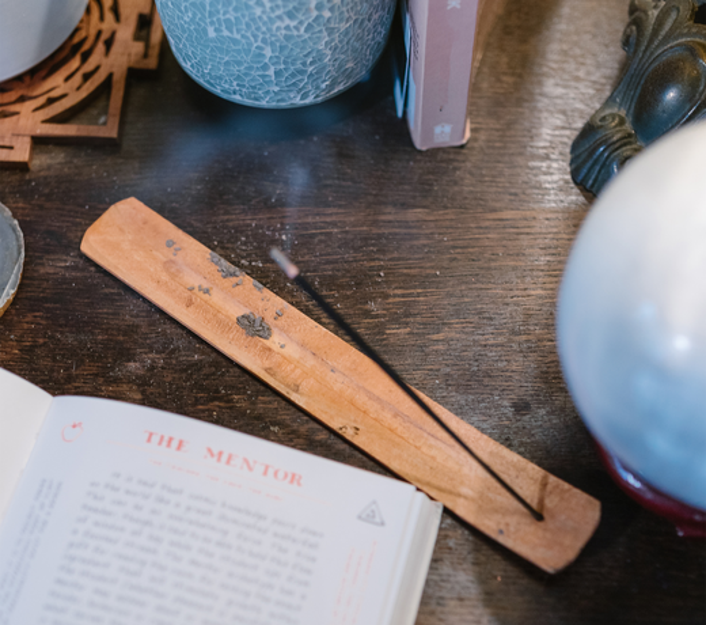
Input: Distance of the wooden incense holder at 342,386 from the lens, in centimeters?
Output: 37.0 cm.
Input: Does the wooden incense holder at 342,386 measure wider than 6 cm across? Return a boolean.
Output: False
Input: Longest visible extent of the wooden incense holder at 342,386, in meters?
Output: 0.250 m.
